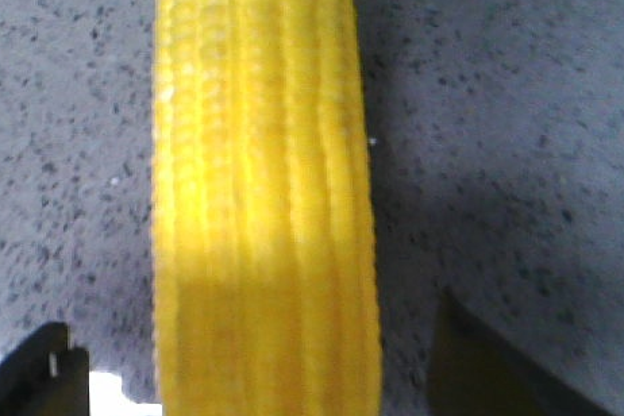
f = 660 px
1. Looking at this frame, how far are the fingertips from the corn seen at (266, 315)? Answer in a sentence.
The corn seen at (266, 315) is located 2.0 cm from the end effector's fingertips.
